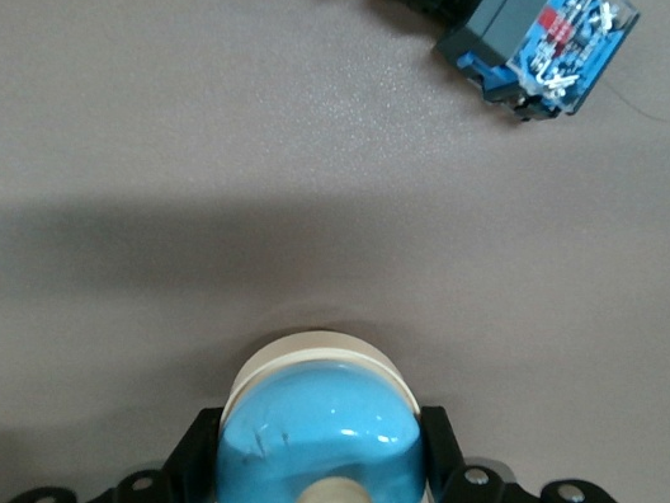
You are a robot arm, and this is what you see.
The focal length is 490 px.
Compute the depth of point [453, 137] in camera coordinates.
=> ~15.7 cm
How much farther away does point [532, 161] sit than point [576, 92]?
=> ~2.9 cm
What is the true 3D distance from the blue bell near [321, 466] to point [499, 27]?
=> ~12.0 cm
